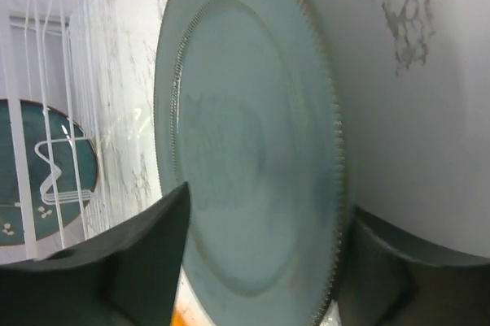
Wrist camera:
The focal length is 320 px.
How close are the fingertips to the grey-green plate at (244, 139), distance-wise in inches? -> Roughly 2.1 inches
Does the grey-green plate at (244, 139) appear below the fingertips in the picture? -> No
